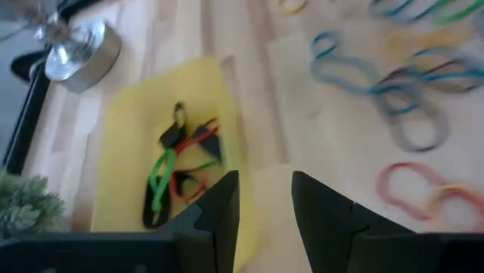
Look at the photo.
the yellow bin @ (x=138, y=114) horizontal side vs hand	Left.
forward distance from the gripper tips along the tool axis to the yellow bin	17.6 cm.
